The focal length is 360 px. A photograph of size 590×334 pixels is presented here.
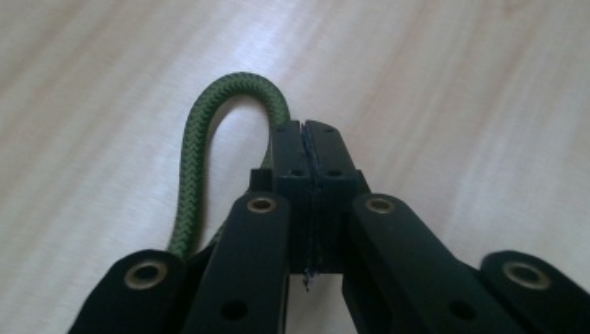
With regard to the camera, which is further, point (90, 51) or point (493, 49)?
point (493, 49)

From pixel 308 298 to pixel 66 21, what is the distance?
12.2 cm

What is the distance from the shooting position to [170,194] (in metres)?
0.109

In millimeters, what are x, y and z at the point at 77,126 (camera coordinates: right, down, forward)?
(-70, -13, 109)

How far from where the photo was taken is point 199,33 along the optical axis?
0.122 metres

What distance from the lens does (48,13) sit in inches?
4.54

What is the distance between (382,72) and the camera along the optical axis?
0.422ft

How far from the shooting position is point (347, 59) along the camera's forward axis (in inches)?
5.04

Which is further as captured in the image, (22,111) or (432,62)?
(432,62)

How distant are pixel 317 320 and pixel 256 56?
0.088m

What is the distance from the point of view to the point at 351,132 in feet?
0.400

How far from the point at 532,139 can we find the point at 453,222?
0.149ft

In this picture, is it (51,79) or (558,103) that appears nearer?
(51,79)

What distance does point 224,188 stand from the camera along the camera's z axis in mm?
112

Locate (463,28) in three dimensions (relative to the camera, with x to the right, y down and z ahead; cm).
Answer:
(6.5, -5.4, 13.8)

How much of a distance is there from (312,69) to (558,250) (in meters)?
0.104

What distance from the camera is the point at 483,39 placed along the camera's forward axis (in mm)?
138

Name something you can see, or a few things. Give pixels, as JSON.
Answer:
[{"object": "green cord", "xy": [202, 136]}]
